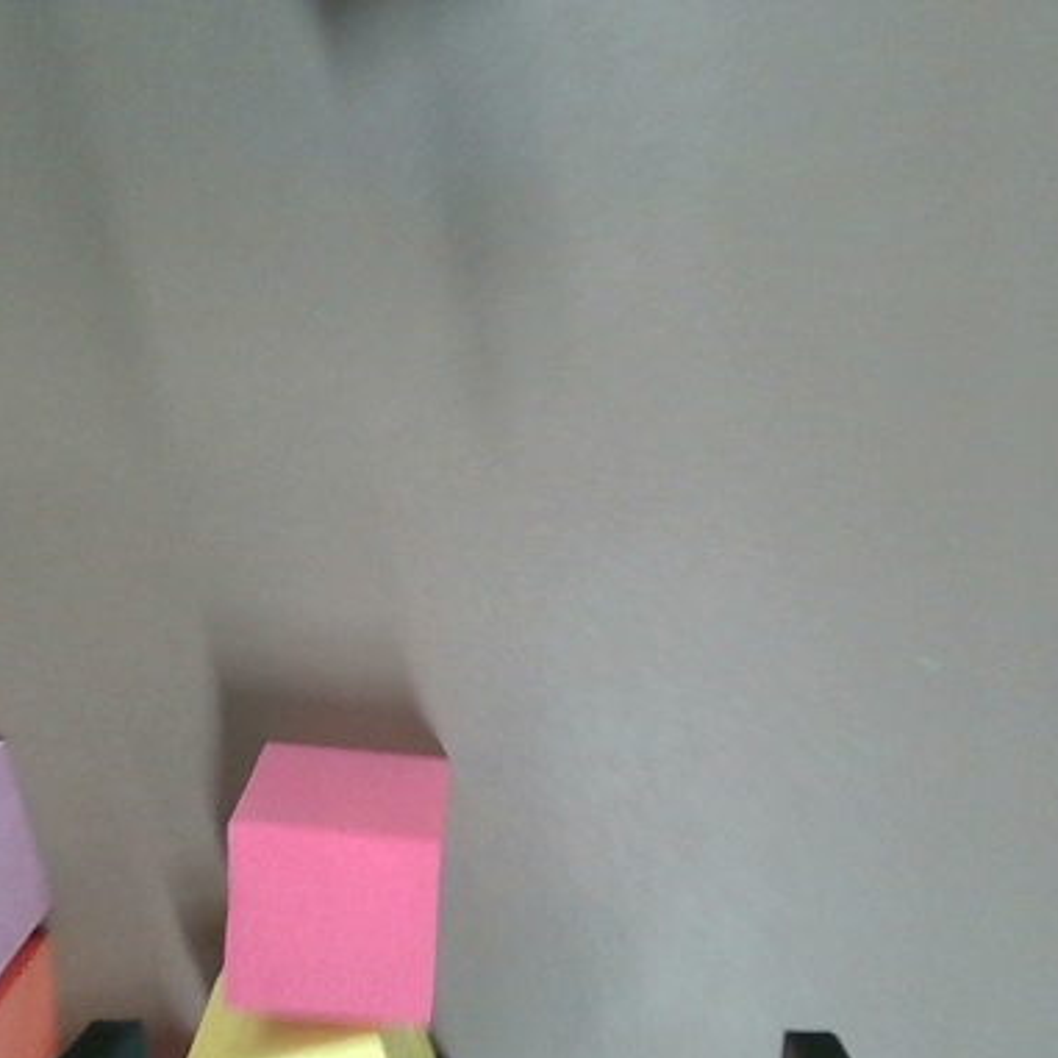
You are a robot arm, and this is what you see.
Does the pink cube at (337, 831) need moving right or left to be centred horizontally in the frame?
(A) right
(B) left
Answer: A
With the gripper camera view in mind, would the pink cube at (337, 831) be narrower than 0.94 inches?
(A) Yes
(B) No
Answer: B
